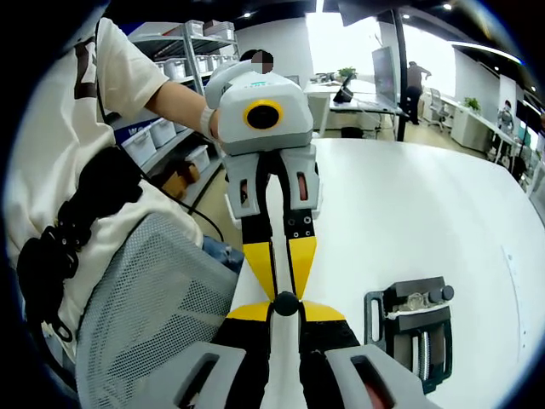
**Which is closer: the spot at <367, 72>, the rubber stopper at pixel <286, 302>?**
the rubber stopper at pixel <286, 302>

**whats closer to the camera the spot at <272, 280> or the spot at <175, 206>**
the spot at <272, 280>

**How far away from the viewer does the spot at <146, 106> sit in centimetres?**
about 23.3 cm

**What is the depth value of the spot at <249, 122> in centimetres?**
about 11.4 cm

